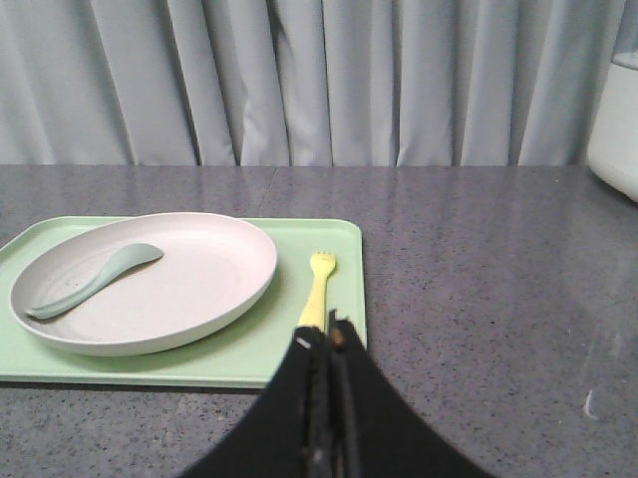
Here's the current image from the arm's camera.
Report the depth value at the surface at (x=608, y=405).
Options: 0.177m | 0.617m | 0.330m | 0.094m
0.330m
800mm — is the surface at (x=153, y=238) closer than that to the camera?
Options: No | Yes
Yes
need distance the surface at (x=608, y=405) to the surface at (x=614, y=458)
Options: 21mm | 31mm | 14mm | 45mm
45mm
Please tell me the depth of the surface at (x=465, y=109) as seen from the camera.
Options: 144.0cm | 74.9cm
74.9cm
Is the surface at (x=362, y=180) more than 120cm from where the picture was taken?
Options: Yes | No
No
